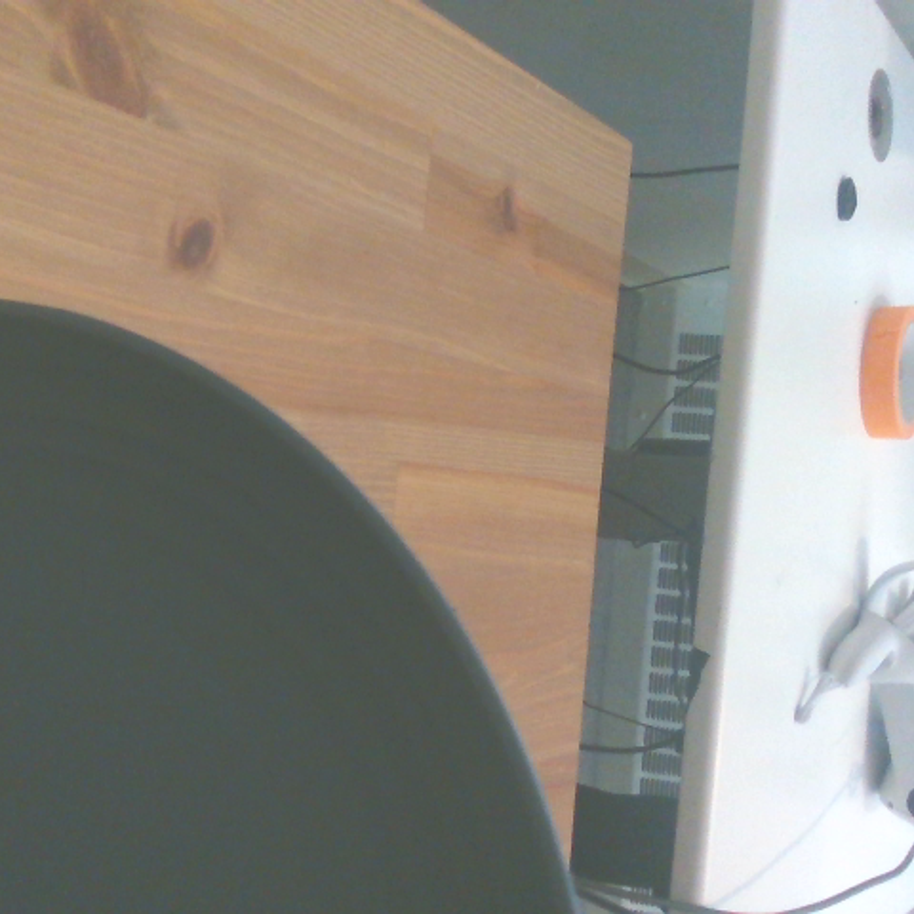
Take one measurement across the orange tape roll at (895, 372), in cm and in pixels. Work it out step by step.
Actual size ≈ 10.1 cm
Opposite edges: (893, 307), (893, 438)
Size in the image = 438 - 307 = 131 px
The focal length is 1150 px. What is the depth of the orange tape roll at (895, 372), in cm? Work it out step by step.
Distance = focal length · actual size / size in the image = 1150 · 10.1 / 131 = 88.7 cm
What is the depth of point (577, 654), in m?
0.598
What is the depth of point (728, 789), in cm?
71.7
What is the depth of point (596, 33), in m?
1.138
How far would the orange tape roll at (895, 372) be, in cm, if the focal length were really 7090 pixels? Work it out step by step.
Distance = focal length · actual size / size in the image = 7090 · 10.1 / 131 = 546.6 cm
